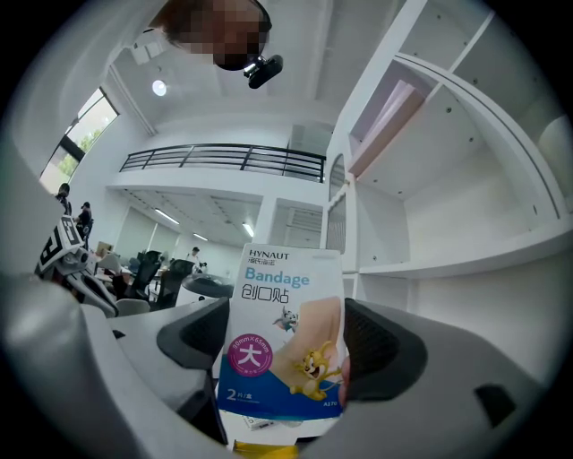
Relative to the camera, the package at 286,331 sits at a depth of 0.07 metres.
The distance from the camera to the spot at pixel 312,106 is 2.35 metres.
Along the camera's viewing axis, the spot at pixel 275,151 is 2.71 metres out.
The camera's distance to the spot at pixel 194,119 comes out to 2.64 metres.
The distance from the camera to the spot at pixel 371,159 is 0.35 metres.
The spot at pixel 244,109 lies at roughly 2.55 metres from the camera.
The camera is separated from the spot at pixel 347,279 by 0.39 metres.
Measured point to point, the spot at pixel 194,119 and the package at 286,331 are 4.76 metres apart.
